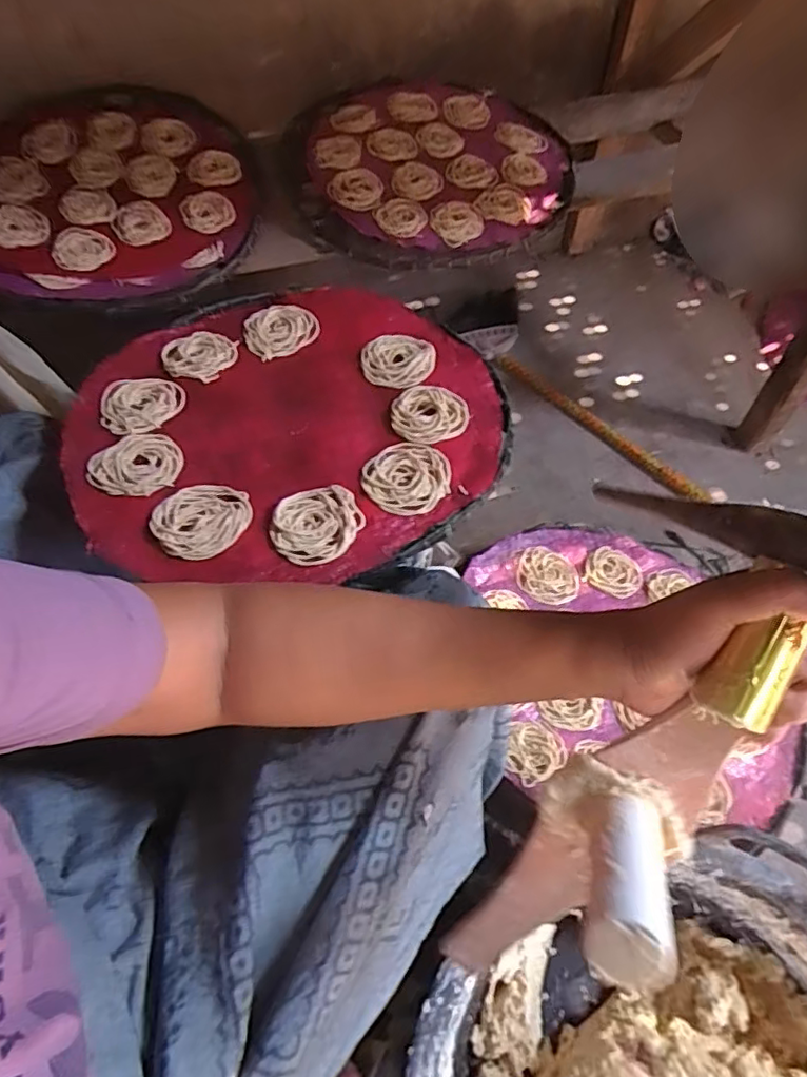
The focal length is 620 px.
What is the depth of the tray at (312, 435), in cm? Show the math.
Opposite edges: (60, 435), (508, 435)
Real size: about 38.9 cm
Apparent size = 508 - 60 = 448 px
Distance = focal length * real size / apparent size = 620 * 38.9 / 448 = 53.8 cm
